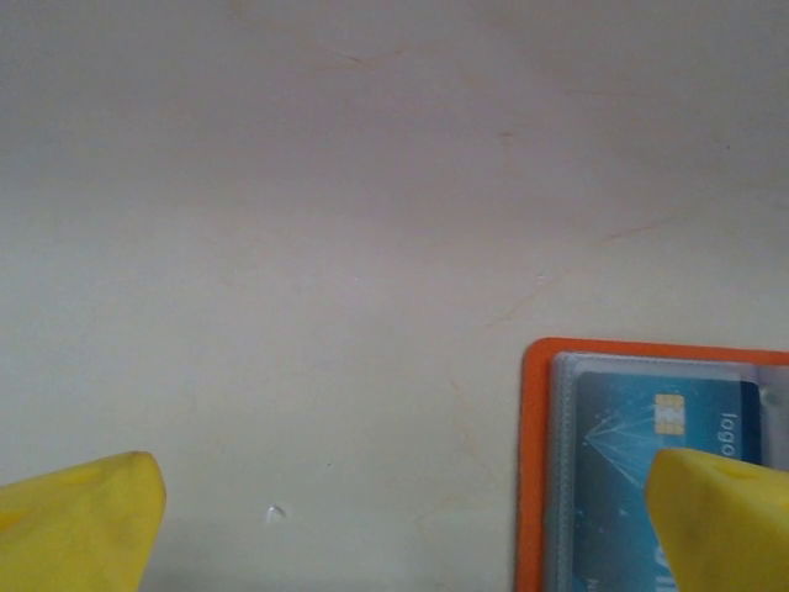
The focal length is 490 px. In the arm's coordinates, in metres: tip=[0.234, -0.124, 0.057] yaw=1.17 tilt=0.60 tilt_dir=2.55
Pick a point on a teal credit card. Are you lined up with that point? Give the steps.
Teal credit card: pixel (631, 416)
Where the gripper would land, going straight down: (383, 441)
Error right in the image ≈ 0.068 m
Error up in the image ≈ 0.006 m
Image right, in the arm's axes = (cos(yaw), sin(yaw)) = (cos(1.17), sin(1.17)) = (0.390, 0.921)
Image up, in the arm's axes = (-sin(yaw), cos(yaw)) = (-0.921, 0.390)
Move = error right * image right + error up * image up = 0.068 * (0.390, 0.921) + 0.006 * (-0.921, 0.390) = (0.021, 0.065) m
New position = tip + move = (0.234, -0.124) + (0.021, 0.065) = (0.255, -0.059) m
Length of the move = sqrt(0.021^2 + 0.065^2) = 0.068 m
Lined up (within 0.02 m)? 0.068 >= 0.02, so no
